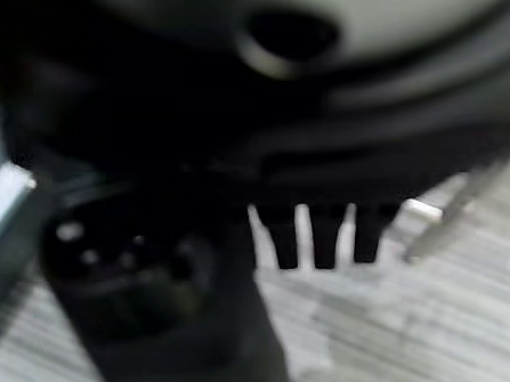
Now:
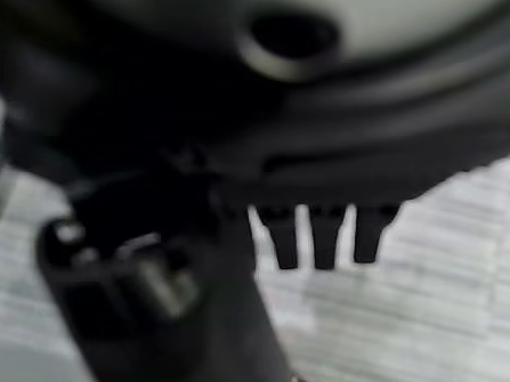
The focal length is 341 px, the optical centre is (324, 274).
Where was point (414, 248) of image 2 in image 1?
[463, 313]
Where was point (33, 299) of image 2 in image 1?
hidden
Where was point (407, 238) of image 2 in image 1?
[457, 303]
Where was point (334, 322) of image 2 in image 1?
[373, 376]
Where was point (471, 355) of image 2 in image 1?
out of view
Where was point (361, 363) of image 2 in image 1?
out of view
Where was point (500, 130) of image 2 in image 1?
on the gripper
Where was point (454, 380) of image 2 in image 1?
out of view
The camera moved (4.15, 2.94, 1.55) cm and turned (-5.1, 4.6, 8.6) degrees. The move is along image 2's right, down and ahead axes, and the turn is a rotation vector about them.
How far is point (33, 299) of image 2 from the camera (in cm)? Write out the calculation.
Same point in image 1: hidden, so can't triangulate
Depth ≈ 59.5 cm
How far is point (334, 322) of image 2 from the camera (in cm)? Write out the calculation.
Same point in image 1: (373, 376)
Lens distortion: small
Without the rotation = (373, 376) rotated by (5.1, -4.6, -8.6) degrees = (357, 337)
Disparity in x = 357 - 334 = 23 px
Pixels from centre = 357 - 324 = 33 px
Depth = (focal length × move right - pixels from centre × move ahead) / disparity = (341 × 4.15 - 33 × 1.55) / 23 = (1415.15 - 51.15) / 23 = 1364 / 23 = 59.3 cm
